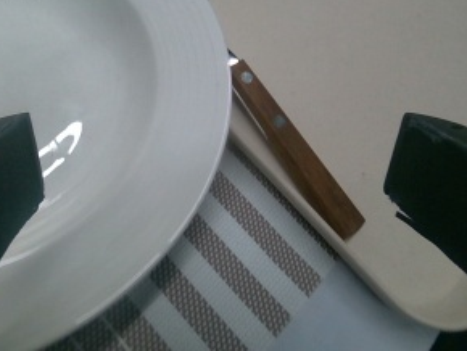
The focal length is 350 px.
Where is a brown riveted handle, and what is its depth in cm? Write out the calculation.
Location: (319, 187)
Endpoints: (280, 160), (305, 140)
Span in pixels = √((305 - 280)² + (160 - 140)²) = 32 px
Real span ≈ 1.6 cm
Depth = focal length × real span / span in pixels = 350 × 1.6 / 32 = 17.5 cm
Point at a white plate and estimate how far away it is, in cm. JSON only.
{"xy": [82, 44], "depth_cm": 17.3}
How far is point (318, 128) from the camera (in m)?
0.184
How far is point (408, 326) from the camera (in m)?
0.157
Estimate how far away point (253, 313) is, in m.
0.146
